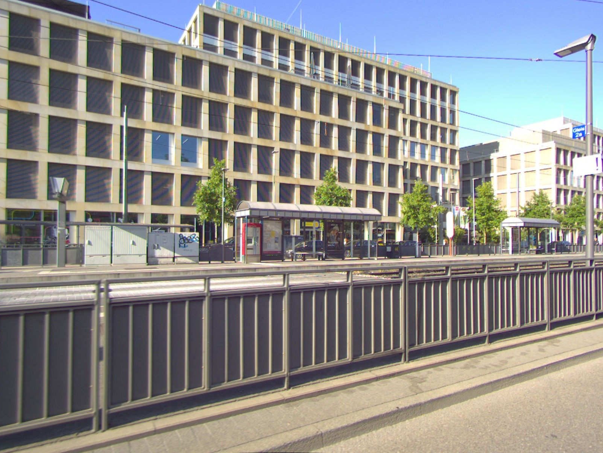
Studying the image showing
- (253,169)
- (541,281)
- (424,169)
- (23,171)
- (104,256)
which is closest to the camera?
(541,281)

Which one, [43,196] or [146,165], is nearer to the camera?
[43,196]

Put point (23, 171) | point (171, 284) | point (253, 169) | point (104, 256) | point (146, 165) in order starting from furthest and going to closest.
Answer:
point (253, 169) → point (146, 165) → point (23, 171) → point (104, 256) → point (171, 284)

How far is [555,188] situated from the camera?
74361 mm

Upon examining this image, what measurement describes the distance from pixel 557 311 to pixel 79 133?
3472 cm

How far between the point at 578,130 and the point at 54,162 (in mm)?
34348

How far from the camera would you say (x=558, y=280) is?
5718 millimetres

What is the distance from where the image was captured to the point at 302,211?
62.5 feet

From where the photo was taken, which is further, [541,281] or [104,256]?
[104,256]

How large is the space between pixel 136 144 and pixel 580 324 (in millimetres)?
34665

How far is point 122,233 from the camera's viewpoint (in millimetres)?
16016

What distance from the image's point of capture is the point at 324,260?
1814 cm

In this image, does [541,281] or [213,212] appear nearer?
[541,281]

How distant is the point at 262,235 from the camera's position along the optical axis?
19713 mm

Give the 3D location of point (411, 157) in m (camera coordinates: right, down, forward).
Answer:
(19.80, -12.01, 68.23)

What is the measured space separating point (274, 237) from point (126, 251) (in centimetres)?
744

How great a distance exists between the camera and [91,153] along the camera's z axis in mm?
31236

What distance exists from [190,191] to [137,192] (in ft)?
16.3

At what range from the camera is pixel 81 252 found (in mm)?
15794

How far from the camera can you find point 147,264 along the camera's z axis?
15331 mm

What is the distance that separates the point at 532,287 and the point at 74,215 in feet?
110

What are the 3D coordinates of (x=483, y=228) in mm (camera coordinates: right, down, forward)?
(29232, 415, 61348)

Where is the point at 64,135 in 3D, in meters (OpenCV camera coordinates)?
(-19.88, -7.31, 30.19)
